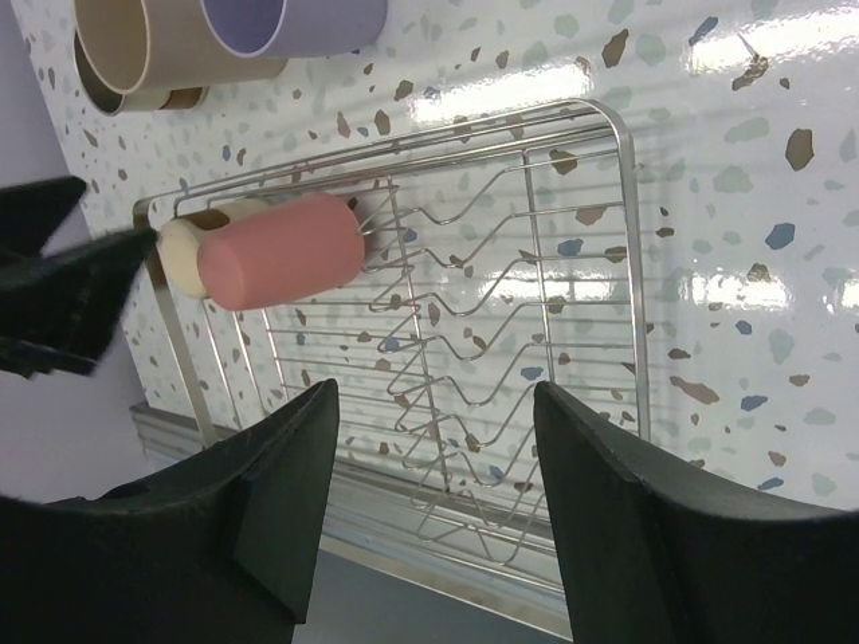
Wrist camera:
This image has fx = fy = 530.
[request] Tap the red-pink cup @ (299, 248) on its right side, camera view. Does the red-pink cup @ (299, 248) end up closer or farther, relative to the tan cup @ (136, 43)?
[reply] closer
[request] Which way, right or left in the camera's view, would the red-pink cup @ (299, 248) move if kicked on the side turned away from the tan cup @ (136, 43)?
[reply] left
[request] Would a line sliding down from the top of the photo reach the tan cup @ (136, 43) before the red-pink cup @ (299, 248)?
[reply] yes
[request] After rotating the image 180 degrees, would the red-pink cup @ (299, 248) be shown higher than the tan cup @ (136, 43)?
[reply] yes
